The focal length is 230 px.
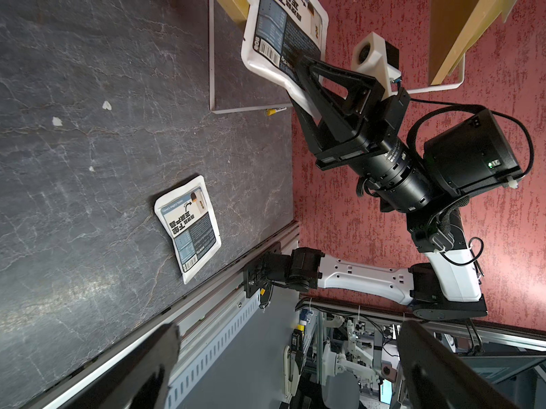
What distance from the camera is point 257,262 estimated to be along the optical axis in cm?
54.1

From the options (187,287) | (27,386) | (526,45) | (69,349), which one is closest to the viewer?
(27,386)

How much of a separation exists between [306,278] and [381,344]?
542 millimetres

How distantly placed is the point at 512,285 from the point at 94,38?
3.430ft

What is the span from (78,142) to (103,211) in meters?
0.064

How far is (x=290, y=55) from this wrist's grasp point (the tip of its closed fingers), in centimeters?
21.7

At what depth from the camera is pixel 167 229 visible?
305 millimetres

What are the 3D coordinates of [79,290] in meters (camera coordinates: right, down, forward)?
(-0.180, 0.076, 0.229)

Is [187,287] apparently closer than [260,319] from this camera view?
Yes

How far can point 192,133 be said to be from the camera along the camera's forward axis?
1.173 ft

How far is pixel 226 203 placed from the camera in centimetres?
44.2

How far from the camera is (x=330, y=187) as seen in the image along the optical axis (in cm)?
81.0

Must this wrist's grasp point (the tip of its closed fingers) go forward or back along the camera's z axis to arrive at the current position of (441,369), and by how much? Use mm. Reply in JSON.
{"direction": "back", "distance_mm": 29}

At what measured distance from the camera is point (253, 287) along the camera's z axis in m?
0.527

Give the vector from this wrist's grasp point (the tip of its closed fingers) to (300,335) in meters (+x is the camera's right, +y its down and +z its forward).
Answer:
(0.093, 0.388, 0.723)

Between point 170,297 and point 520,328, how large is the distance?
38.01 inches

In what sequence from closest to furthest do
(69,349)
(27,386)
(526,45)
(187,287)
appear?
(27,386)
(69,349)
(187,287)
(526,45)

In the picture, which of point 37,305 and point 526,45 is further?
point 526,45

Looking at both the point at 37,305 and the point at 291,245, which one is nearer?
the point at 37,305

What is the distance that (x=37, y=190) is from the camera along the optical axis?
0.655ft

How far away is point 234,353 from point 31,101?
1.552ft

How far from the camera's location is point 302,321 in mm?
894

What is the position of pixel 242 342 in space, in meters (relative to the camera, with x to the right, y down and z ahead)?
(-0.064, 0.280, 0.506)

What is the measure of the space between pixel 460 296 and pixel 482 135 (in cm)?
29.7

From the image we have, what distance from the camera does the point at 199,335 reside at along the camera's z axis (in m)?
0.379

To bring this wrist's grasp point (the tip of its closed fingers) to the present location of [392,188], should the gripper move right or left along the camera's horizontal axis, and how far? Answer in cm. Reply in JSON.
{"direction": "right", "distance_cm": 12.4}

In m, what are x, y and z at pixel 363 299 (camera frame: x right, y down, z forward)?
(0.329, 0.323, 0.815)
